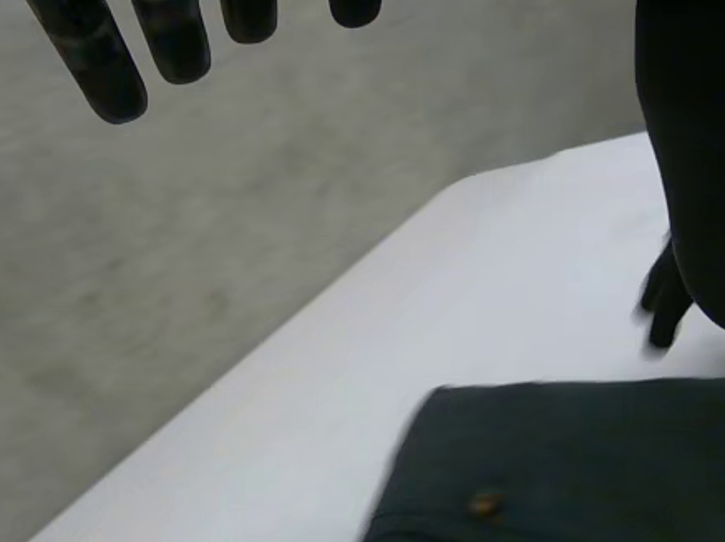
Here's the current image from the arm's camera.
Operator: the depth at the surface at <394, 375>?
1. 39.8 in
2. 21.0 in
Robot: 2
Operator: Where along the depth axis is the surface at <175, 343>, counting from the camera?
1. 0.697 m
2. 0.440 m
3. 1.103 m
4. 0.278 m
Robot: 1
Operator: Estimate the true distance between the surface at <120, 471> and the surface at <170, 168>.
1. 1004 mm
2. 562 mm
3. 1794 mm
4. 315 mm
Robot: 4
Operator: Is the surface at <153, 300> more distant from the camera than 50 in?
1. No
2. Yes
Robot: 1
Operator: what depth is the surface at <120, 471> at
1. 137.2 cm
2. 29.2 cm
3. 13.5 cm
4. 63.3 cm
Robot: 4
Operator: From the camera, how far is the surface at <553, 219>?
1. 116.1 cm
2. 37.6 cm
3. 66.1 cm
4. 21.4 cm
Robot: 3
